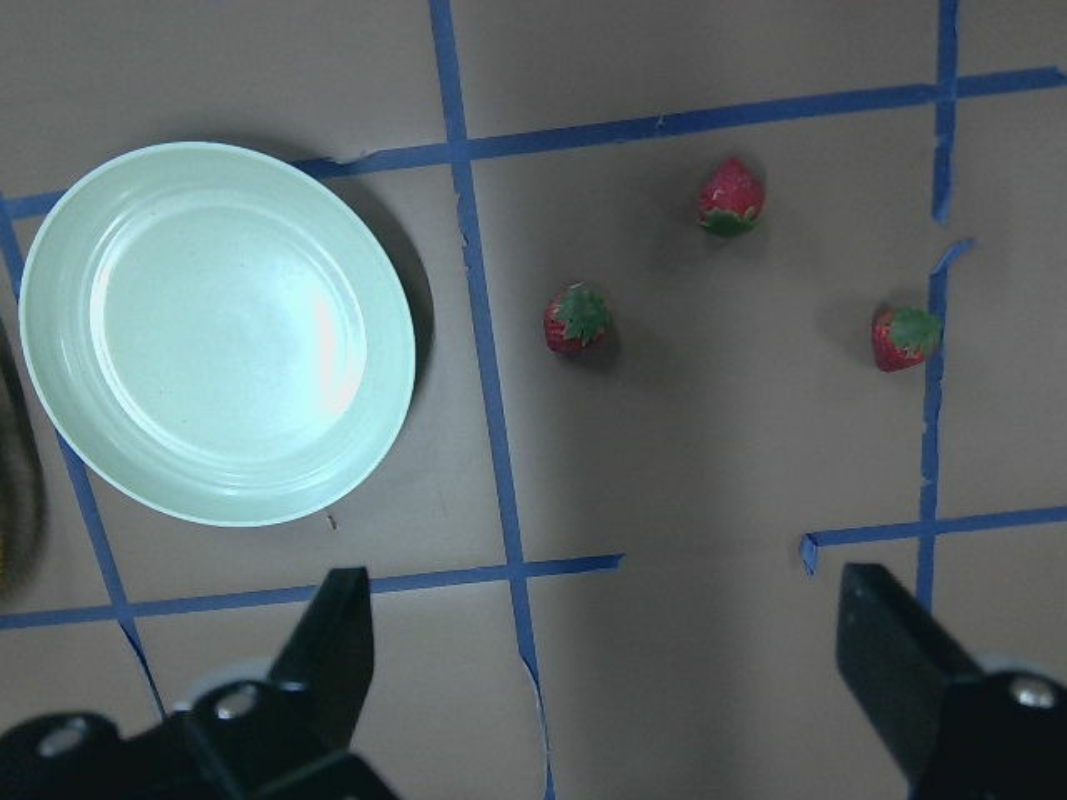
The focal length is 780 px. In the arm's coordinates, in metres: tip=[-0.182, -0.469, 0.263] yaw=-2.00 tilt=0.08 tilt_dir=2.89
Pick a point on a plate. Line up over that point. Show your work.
Plate: pixel (217, 317)
Going straight down, the gripper lands at: (574, 343)
Gap right in the image ≈ -0.183 m
Gap up in the image ≈ 0.012 m
Image right, in the arm's axes = (cos(yaw), sin(yaw)) = (cos(-2.00), sin(-2.00)) = (-0.416, -0.909)
Image up, in the arm's axes = (-sin(yaw), cos(yaw)) = (0.909, -0.416)
Move = gap right · image right + gap up · image up = -0.183 · (-0.416, -0.909) + 0.012 · (0.909, -0.416) = (0.087, 0.161) m
Target = tip + move = (-0.182, -0.469) + (0.087, 0.161) = (-0.095, -0.308) m
Distance to move = √(0.087² + 0.161²) = 0.183 m
Lined up to begin with (within 0.02 m)? 0.183 ≥ 0.02, so no
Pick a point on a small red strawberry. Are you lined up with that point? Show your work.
Small red strawberry: pixel (731, 199)
Going straight down, the gripper lands at: (574, 343)
Gap right in the image ≈ 0.073 m
Gap up in the image ≈ 0.068 m
Image right, in the arm's axes = (cos(yaw), sin(yaw)) = (cos(-2.00), sin(-2.00)) = (-0.416, -0.909)
Image up, in the arm's axes = (-sin(yaw), cos(yaw)) = (0.909, -0.416)
Move = gap right · image right + gap up · image up = 0.073 · (-0.416, -0.909) + 0.068 · (0.909, -0.416) = (0.031, -0.095) m
Target = tip + move = (-0.182, -0.469) + (0.031, -0.095) = (-0.151, -0.564) m
Distance to move = √(0.031² + (-0.095)²) = 0.100 m
Lined up (within 0.02 m)? 0.100 ≥ 0.02, so no
